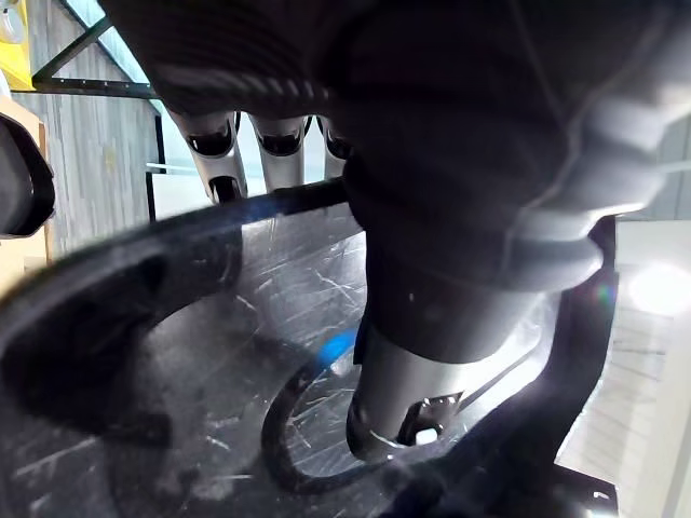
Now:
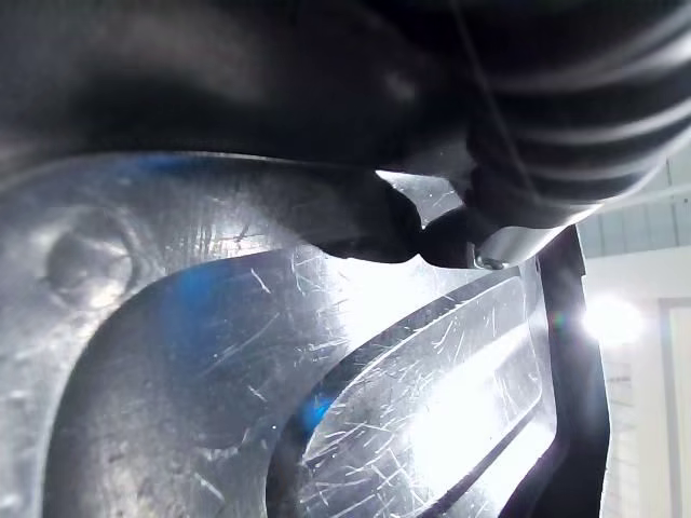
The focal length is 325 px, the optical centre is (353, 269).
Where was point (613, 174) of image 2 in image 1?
moved
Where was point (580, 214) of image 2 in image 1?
moved
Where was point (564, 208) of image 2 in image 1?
moved
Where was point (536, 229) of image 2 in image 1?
moved
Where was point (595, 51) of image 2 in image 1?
on the gripper
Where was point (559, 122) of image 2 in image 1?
on the gripper
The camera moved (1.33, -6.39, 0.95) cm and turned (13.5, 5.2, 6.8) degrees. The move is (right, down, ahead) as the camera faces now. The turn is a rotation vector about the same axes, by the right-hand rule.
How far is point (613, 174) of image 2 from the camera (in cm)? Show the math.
Same point in image 1: it moved, so can't triangulate
Estimated depth ≈ 4.6 cm
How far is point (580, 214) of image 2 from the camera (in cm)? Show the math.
Same point in image 1: it moved, so can't triangulate
Estimated depth ≈ 5.5 cm
